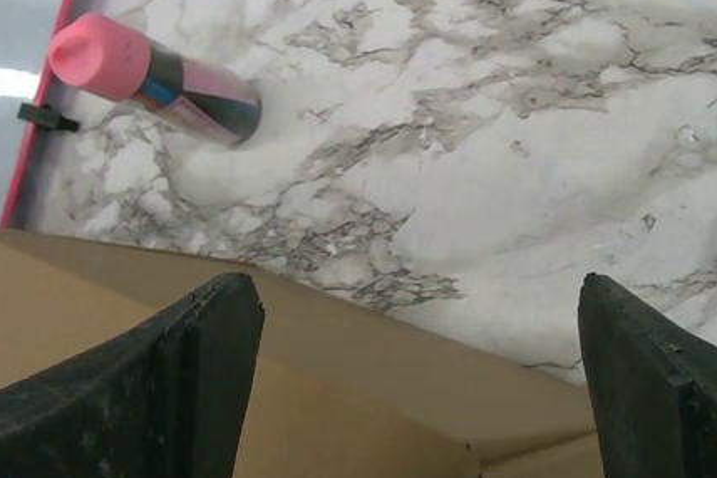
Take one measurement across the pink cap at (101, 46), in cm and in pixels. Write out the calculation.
True size ≈ 3.9 cm
Edges: (86, 89), (112, 19)
Size in pixels = √((112 - 86)² + (89 - 19)²) = 75 px
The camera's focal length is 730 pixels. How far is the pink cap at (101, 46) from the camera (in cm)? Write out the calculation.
Distance from the camera = focal length × true size / size in pixels = 730 × 3.9 / 75 = 38.0 cm
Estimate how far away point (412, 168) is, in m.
0.417
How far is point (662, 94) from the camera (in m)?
0.356
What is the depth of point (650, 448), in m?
0.096
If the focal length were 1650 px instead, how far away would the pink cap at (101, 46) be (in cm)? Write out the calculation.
Distance from the camera = focal length × true size / size in pixels = 1650 × 3.9 / 75 = 85.8 cm
